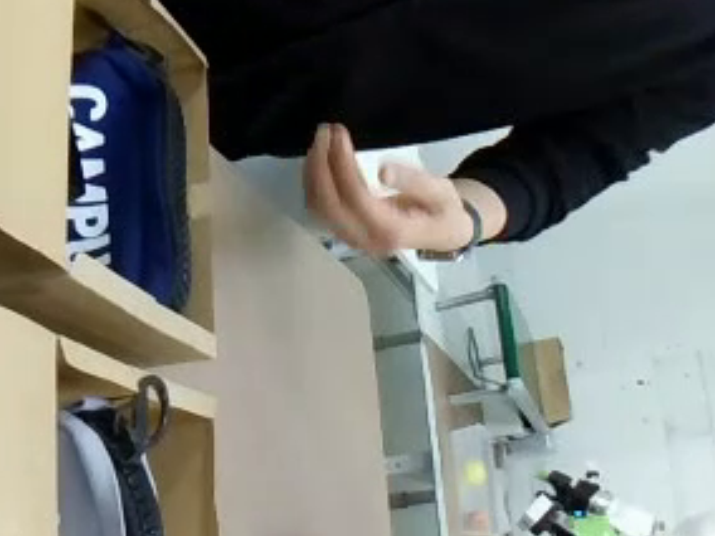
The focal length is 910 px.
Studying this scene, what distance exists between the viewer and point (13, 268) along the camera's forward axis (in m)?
0.45

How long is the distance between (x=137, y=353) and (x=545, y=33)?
45.8 cm

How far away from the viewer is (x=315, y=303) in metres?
1.10

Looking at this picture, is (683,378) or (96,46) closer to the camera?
(96,46)

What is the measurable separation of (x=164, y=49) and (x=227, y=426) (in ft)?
1.10

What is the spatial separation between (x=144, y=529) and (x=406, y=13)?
516mm

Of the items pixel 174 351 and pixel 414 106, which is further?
pixel 414 106

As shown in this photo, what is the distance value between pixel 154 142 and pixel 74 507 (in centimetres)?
27.1

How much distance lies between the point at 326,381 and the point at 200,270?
47.0 centimetres

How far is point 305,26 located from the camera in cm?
81.6

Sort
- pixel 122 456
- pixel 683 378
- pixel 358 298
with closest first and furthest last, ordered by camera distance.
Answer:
pixel 122 456, pixel 358 298, pixel 683 378

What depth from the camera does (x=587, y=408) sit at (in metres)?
3.31

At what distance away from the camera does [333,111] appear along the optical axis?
0.89 meters

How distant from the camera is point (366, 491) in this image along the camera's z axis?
115.1 centimetres

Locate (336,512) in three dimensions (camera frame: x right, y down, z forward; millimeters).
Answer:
(-21, 280, 1025)

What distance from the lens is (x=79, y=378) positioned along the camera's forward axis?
45.5cm

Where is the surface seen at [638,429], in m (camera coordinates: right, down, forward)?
(1.039, 0.575, 3.218)

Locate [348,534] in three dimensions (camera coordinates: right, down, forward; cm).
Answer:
(-0.7, 31.4, 104.8)

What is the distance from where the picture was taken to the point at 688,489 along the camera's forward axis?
3058mm

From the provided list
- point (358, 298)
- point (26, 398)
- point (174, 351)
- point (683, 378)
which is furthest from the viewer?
point (683, 378)

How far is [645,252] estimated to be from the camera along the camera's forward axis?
3488 mm

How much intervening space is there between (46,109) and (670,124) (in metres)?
0.63
